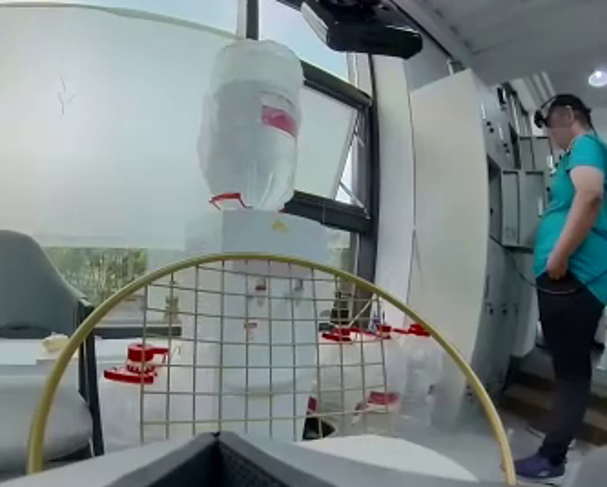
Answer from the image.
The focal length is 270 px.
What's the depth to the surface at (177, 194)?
115.1 cm.

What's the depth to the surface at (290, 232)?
65.0 cm.

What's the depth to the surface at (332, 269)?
48.5 cm.

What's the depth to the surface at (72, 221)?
85.9 cm.

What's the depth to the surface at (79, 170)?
88.5 cm.

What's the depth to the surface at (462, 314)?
131.6 cm.

